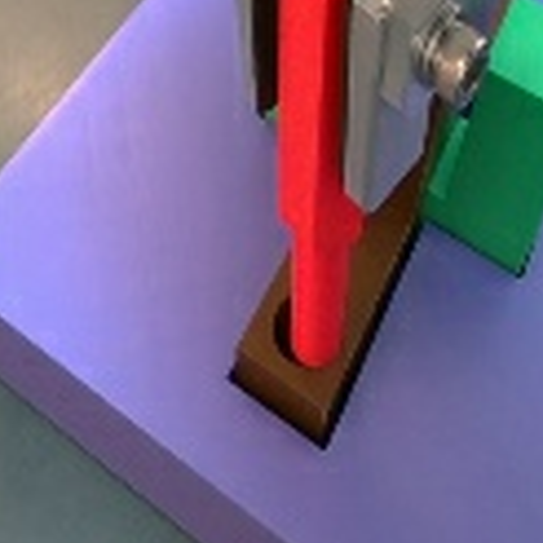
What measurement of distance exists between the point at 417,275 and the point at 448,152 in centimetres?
3.3

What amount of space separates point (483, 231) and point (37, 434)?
166 millimetres

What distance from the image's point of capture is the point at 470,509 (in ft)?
0.631

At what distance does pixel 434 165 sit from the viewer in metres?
0.218

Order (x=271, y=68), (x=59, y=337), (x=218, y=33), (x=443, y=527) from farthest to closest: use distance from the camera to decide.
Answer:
(x=218, y=33)
(x=59, y=337)
(x=443, y=527)
(x=271, y=68)

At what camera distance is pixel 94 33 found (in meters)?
0.344

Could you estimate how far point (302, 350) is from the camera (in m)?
0.195

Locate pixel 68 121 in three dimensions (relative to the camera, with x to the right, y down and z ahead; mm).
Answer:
(-72, -40, 248)

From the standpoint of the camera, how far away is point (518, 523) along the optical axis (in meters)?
0.191

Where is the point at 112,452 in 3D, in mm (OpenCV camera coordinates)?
(-52, 45, 230)

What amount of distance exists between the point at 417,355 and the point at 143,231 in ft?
0.307

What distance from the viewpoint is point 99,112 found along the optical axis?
0.250 metres

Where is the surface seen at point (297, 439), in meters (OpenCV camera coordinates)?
(0.008, 0.036, 0.199)

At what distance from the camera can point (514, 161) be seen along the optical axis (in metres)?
0.202

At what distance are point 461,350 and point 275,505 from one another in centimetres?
6.9

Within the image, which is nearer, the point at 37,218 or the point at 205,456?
the point at 205,456

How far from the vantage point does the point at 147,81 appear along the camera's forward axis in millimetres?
257

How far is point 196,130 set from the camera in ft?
0.814

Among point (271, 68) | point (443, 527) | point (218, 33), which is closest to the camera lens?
point (271, 68)

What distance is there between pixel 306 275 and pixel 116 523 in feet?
0.359

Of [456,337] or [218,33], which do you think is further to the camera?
[218,33]

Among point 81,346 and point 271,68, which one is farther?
point 81,346

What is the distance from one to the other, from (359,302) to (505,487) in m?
0.058
